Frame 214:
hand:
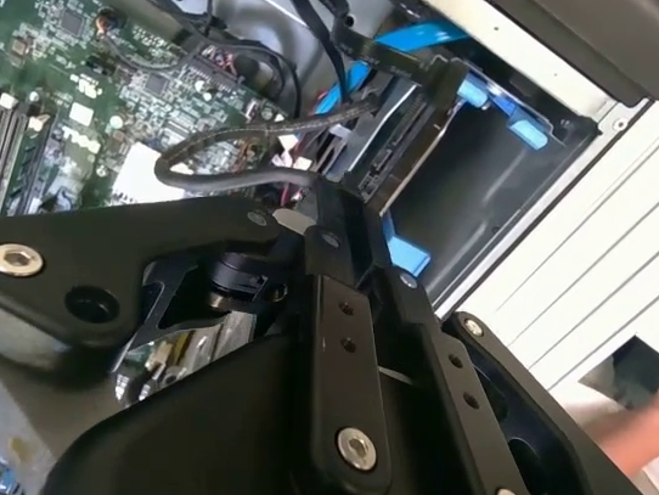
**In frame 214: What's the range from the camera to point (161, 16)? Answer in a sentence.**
Looking through the camera, point (161, 16) is about 29.7cm away.

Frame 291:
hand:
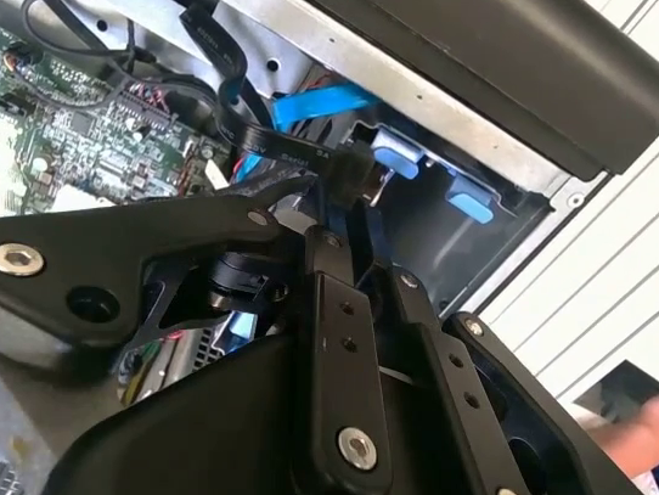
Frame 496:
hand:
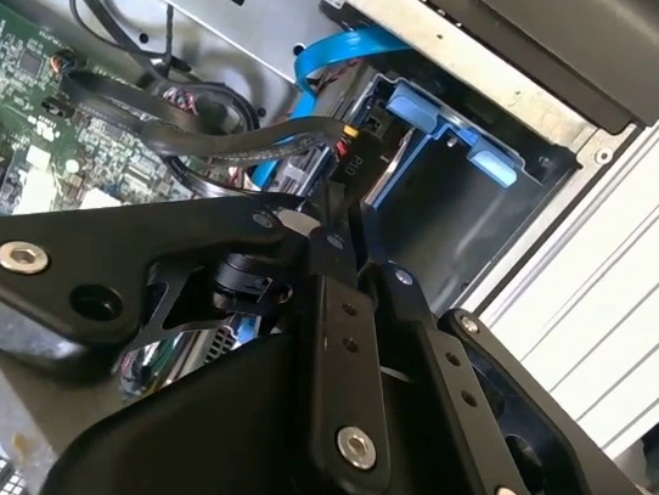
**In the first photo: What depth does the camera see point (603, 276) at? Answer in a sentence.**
The distance between the camera and point (603, 276) comes out to 41.7cm.

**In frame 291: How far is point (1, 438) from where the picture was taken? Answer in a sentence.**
Along the camera's viewing axis, point (1, 438) is 6.5cm out.

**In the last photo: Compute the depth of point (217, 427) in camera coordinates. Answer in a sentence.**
The distance from the camera to point (217, 427) is 6.8cm.

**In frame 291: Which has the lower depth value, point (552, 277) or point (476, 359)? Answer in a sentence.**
Of point (552, 277) and point (476, 359), the camera is closer to point (476, 359).

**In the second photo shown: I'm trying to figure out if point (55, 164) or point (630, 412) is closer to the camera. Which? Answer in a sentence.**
Of point (55, 164) and point (630, 412), the lower depth value goes to point (55, 164).

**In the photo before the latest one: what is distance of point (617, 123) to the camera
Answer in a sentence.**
The z-distance from the camera to point (617, 123) is 13.5cm.

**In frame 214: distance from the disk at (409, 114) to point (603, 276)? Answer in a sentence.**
The disk at (409, 114) and point (603, 276) sit about 31.2cm from each other.

